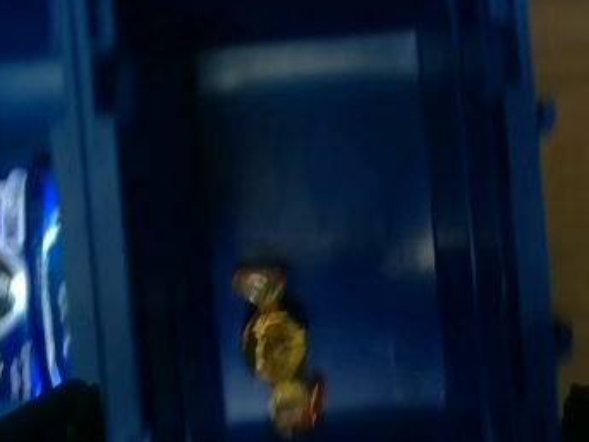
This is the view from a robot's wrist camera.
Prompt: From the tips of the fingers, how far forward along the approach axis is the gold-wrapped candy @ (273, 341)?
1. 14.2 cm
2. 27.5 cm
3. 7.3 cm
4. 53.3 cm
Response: 3.

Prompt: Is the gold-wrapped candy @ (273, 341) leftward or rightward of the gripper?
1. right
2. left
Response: 2.

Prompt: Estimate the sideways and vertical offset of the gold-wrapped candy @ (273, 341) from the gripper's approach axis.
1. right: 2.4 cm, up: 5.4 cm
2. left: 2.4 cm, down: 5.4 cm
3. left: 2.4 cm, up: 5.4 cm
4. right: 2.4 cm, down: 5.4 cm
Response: 2.

